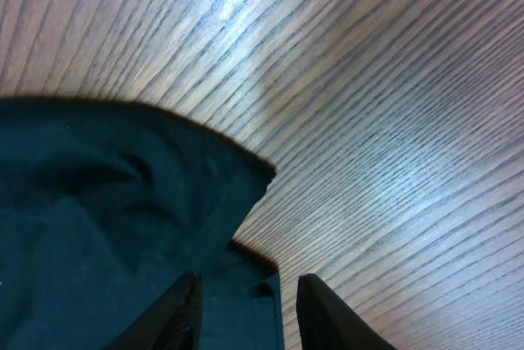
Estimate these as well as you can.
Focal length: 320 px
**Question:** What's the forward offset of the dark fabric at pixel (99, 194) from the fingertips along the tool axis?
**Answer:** ~10.9 cm

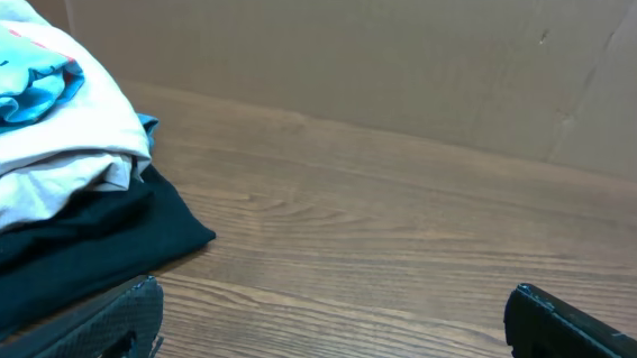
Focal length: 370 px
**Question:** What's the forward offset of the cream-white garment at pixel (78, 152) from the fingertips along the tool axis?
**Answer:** ~15.6 cm

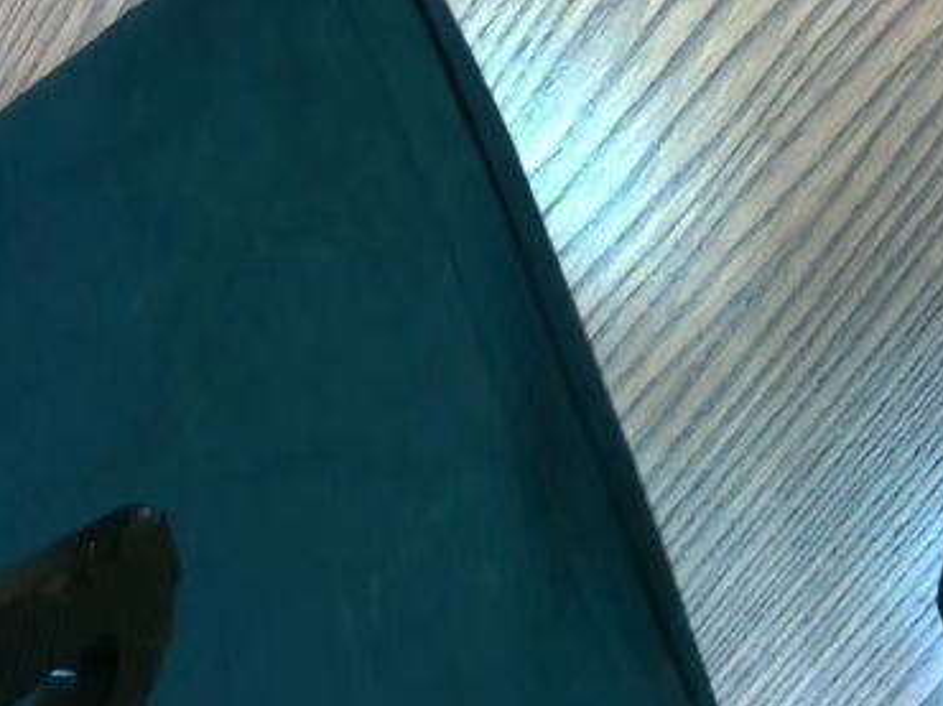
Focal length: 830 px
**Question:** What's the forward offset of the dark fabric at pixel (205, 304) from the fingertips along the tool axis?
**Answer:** ~12.7 cm

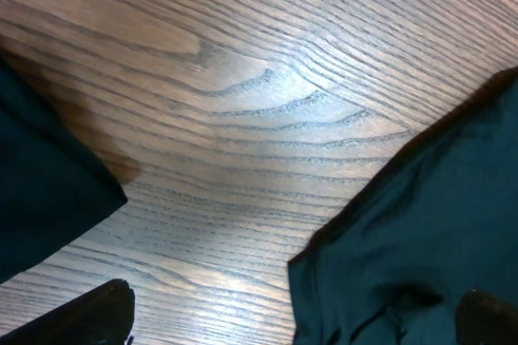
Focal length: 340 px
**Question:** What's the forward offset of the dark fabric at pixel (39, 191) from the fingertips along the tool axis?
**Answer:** ~6.5 cm

